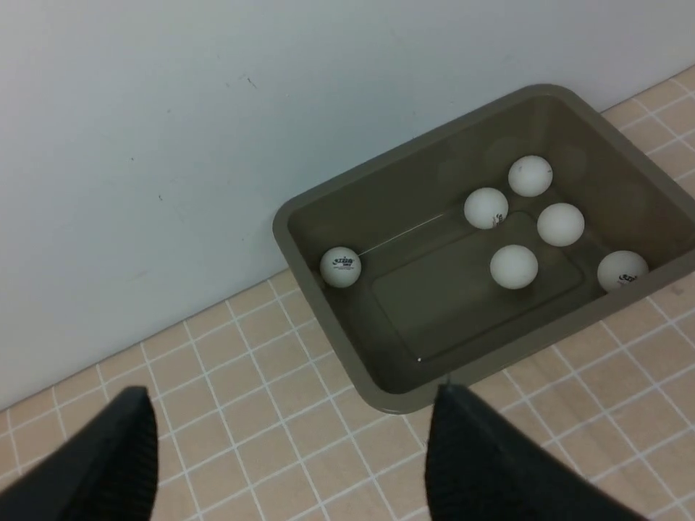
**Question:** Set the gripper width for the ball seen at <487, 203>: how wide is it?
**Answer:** 1.6 in

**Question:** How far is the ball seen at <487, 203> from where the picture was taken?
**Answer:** 24.5 in

